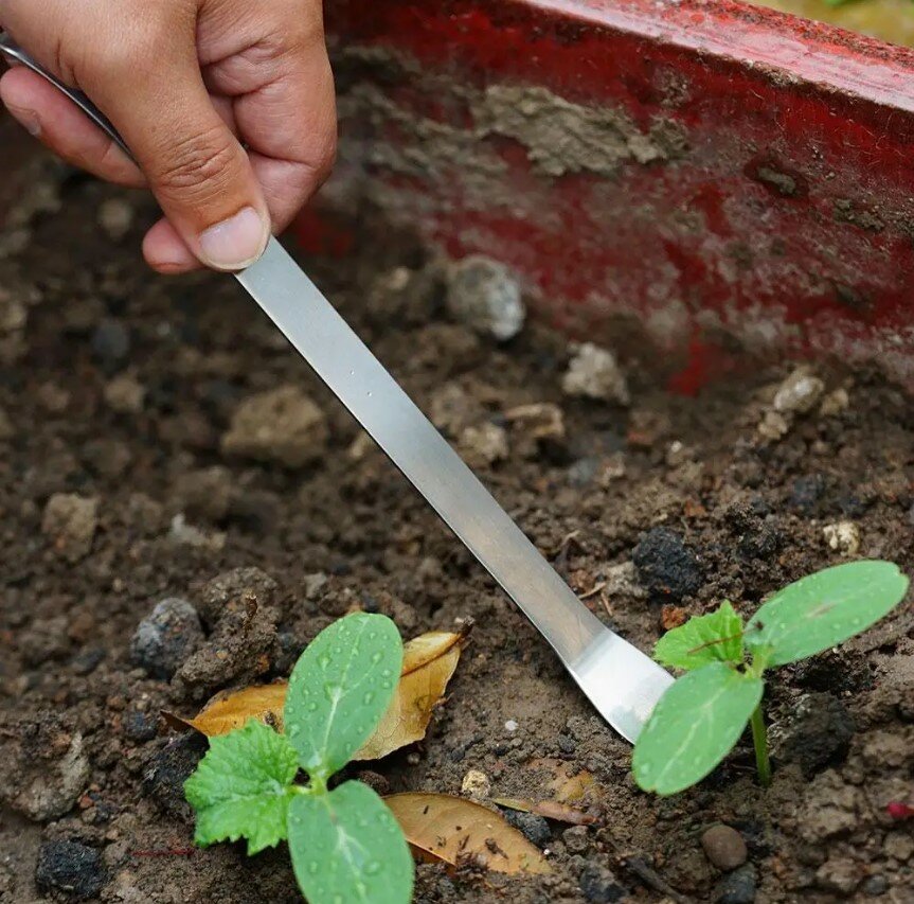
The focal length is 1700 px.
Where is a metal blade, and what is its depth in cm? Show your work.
Position in the image: (458, 494)
Edge pixels: (258, 261), (648, 714)
Size in pixels = √((648 - 258)² + (714 - 261)²) = 598 px
Real size ≈ 12.5 cm
Depth = focal length × real size / size in pixels = 1700 × 12.5 / 598 = 35.5 cm
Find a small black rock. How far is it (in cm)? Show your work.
Position in the image: (174, 775)
Edge pixels: (164, 811), (185, 734)
Size in pixels = √((185 - 164)² + (811 - 734)²) = 80 px
Real size ≈ 1.6 cm
Depth = focal length × real size / size in pixels = 1700 × 1.6 / 80 = 34.0 cm
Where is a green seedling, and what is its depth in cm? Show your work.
Position in the image: (316, 746)
Edge pixels: (305, 897), (337, 621)
Size in pixels = √((337 - 305)² + (897 - 621)²) = 278 px
Real size ≈ 5.2 cm
Depth = focal length × real size / size in pixels = 1700 × 5.2 / 278 = 31.8 cm
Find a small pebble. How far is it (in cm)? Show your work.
Position in the image: (276, 428)
Edge pixels: (225, 433), (326, 424)
Size in pixels = √((326 - 225)² + (433 - 424)²) = 101 px
Real size ≈ 2.6 cm
Depth = focal length × real size / size in pixels = 1700 × 2.6 / 101 = 43.8 cm
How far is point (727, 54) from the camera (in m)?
0.37
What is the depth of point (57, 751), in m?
0.35
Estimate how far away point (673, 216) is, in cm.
40.6
